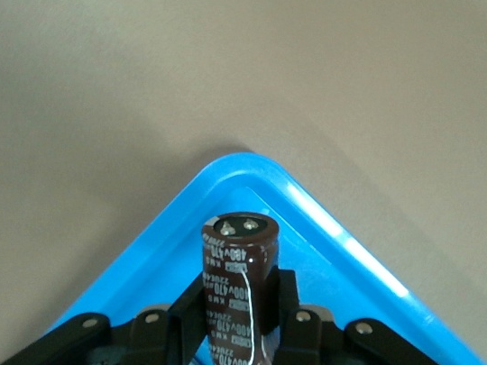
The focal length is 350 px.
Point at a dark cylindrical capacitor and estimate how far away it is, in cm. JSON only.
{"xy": [240, 240], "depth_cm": 12.4}
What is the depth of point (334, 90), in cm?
25.6
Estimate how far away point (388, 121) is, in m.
0.264
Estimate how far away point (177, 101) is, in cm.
23.9
